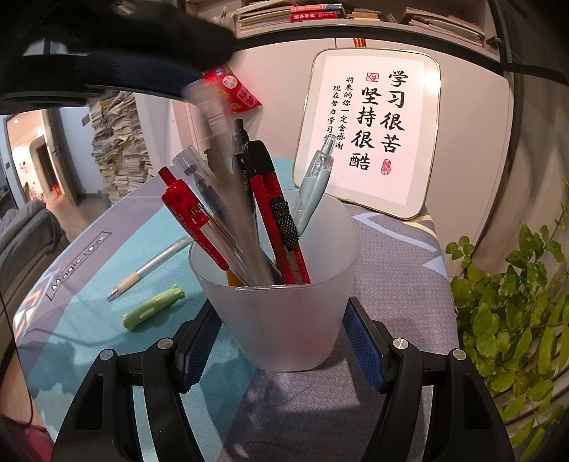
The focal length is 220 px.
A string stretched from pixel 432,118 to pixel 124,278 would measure 0.414 m.
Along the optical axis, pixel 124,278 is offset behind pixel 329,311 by 0.116 m.
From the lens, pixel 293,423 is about 0.098 m away.
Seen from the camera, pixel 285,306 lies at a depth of 0.078 m.
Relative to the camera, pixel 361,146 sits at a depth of 0.251 m.
